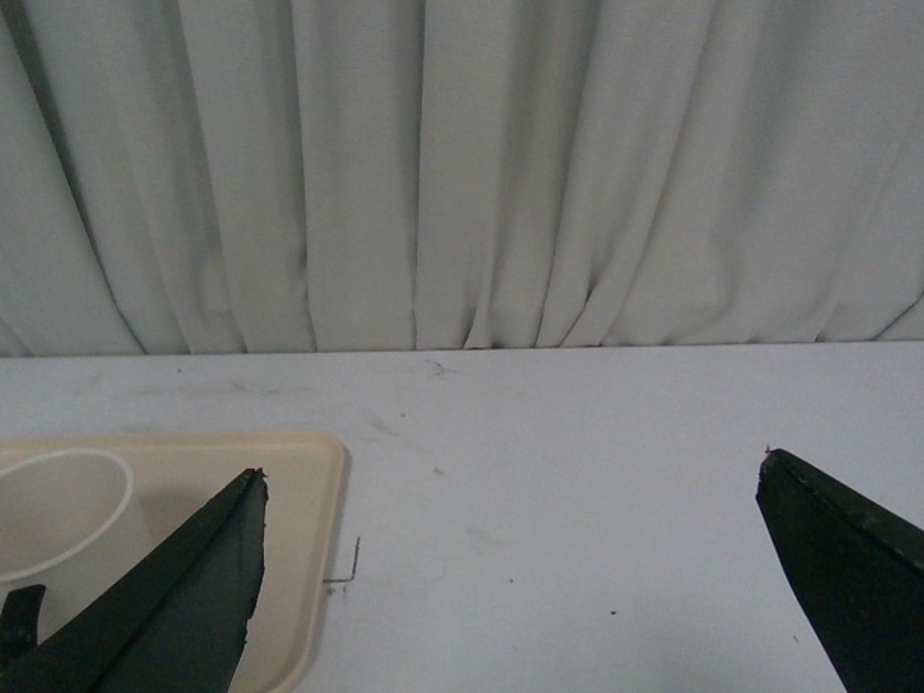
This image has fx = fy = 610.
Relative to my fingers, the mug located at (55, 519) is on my left.
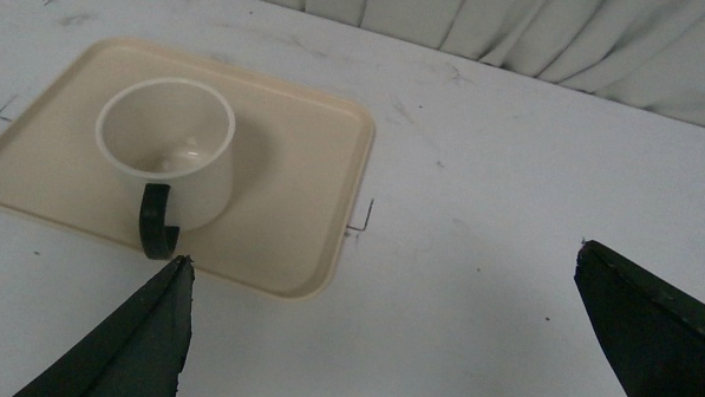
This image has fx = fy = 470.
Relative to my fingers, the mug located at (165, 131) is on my left.
